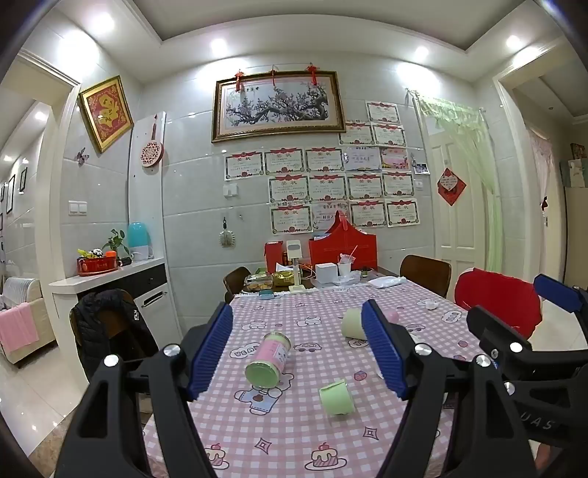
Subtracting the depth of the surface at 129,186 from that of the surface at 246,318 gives -0.68 m.
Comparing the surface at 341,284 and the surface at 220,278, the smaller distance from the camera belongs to the surface at 341,284.
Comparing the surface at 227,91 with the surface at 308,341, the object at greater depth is the surface at 227,91.
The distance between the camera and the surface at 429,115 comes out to 1.44 m.
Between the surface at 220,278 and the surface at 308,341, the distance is 1.12 m.
